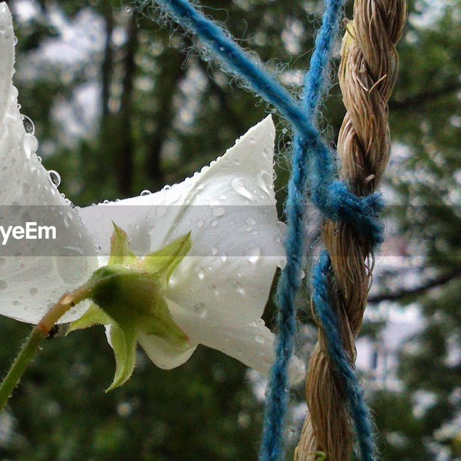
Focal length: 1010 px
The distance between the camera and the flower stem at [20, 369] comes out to 4.8 inches.
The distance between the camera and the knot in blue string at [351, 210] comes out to 5.0 inches.
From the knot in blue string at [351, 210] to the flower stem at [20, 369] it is 1.8 inches.
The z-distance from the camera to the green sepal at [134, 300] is 5.2 inches.
